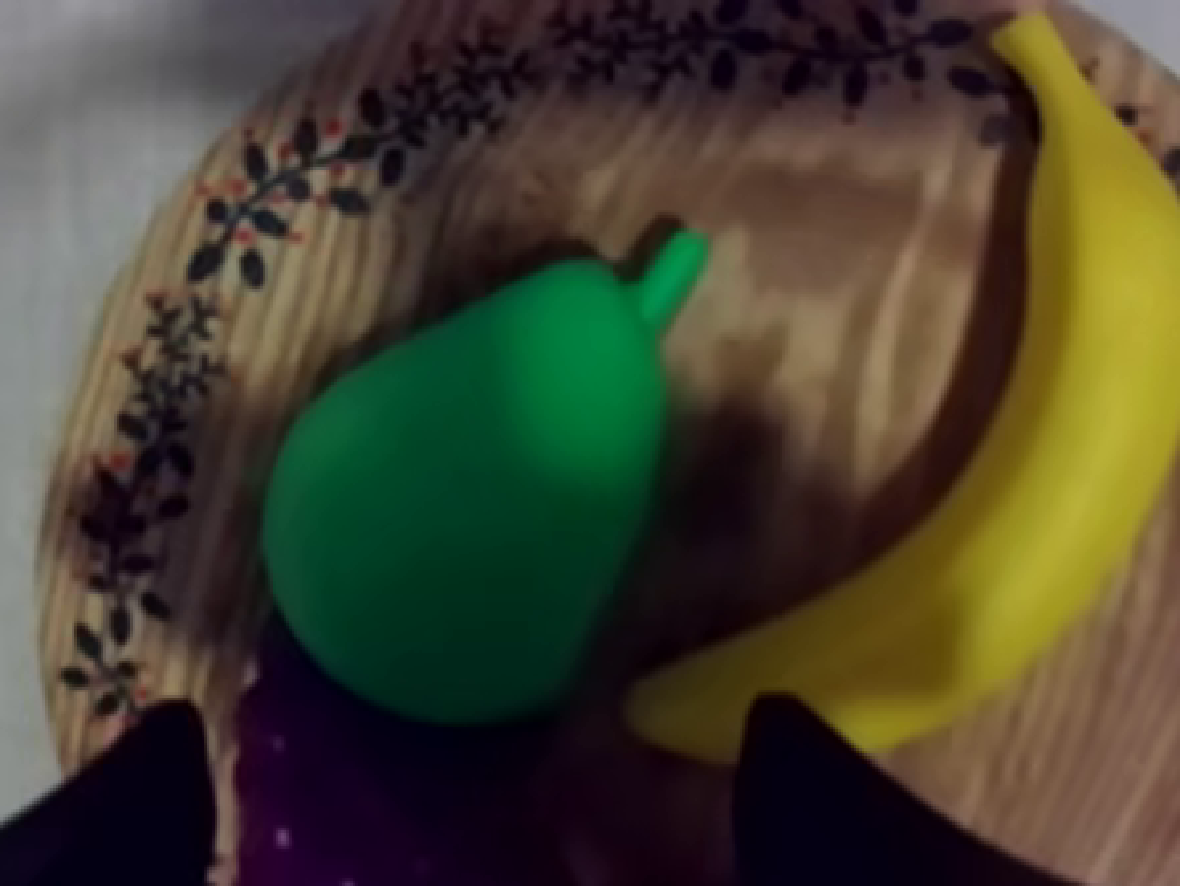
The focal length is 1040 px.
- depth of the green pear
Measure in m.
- It's about 0.156 m away.
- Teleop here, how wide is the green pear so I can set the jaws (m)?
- roughly 0.059 m
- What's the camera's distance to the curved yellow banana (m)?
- Roughly 0.153 m from the viewpoint.
